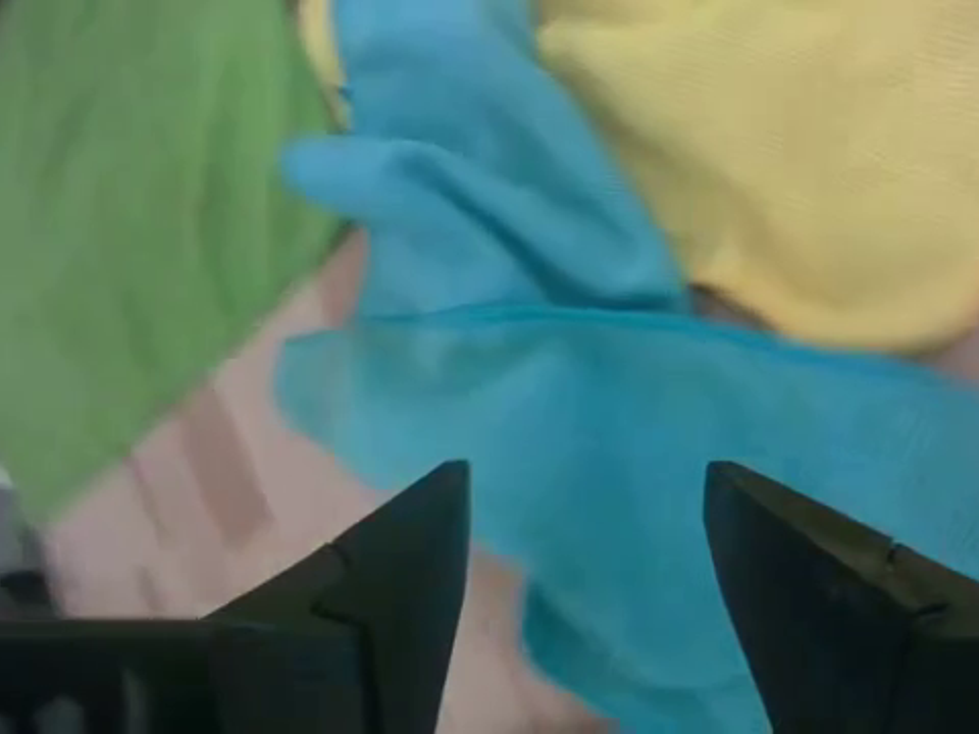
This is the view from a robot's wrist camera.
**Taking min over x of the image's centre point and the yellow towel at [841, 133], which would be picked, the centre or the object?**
the centre

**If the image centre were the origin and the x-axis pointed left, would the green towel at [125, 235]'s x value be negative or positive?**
positive

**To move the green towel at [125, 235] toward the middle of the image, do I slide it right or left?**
right

